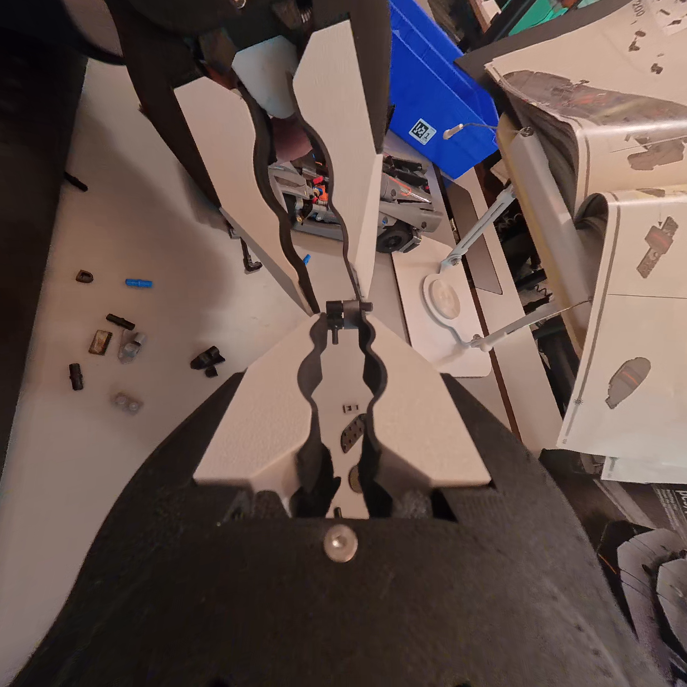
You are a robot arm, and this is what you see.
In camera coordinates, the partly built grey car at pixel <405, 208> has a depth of 34.0 centimetres.
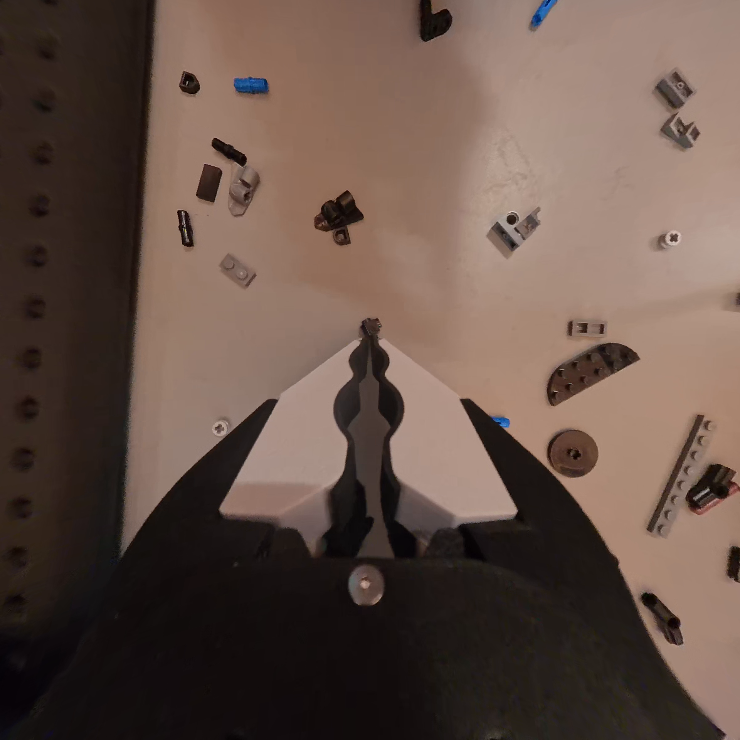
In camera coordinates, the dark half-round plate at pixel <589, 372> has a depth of 15.4 centimetres.
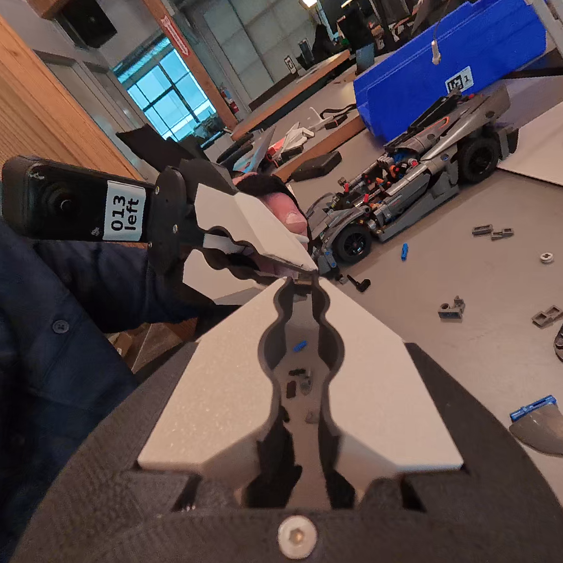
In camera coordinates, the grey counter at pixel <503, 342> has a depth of 20.7 centimetres.
